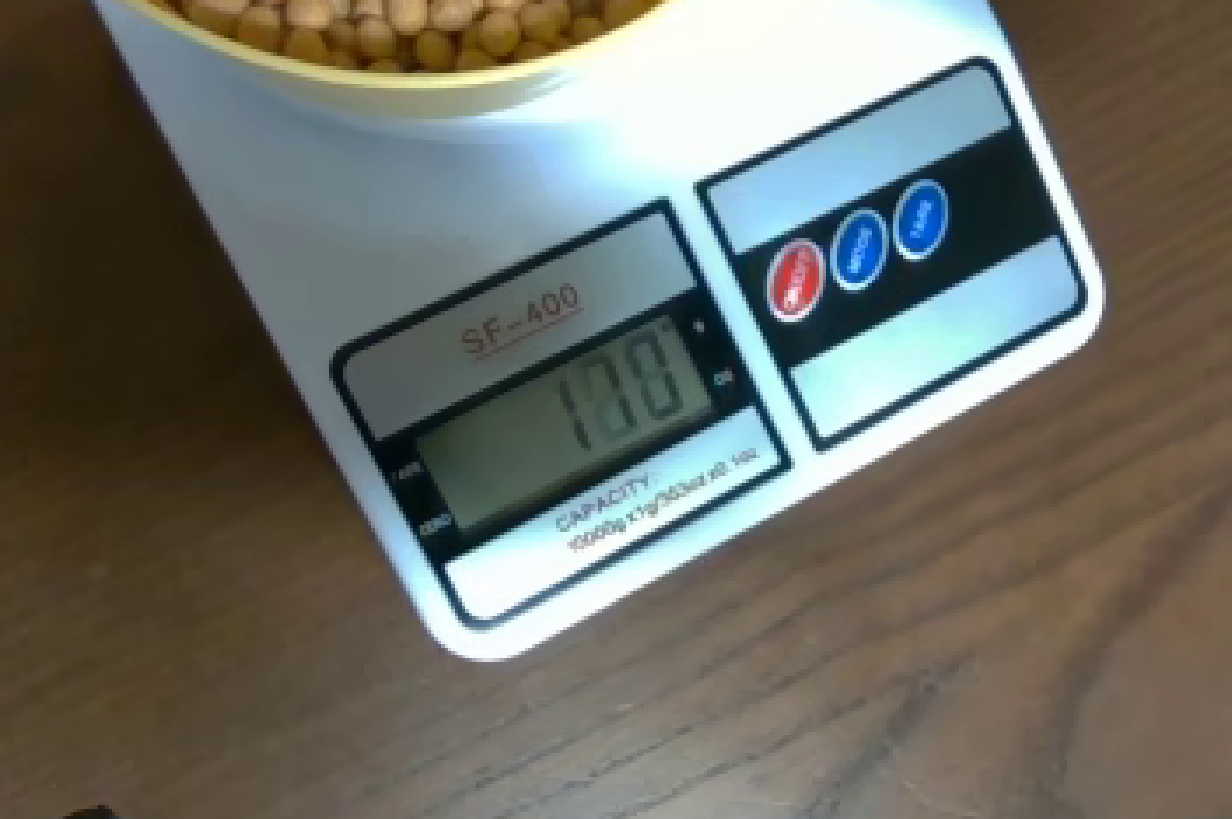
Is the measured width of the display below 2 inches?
Yes.
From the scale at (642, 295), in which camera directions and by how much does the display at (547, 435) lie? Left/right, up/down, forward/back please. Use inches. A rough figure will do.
Left 1 inch, down 1 inch and back 0 inches.
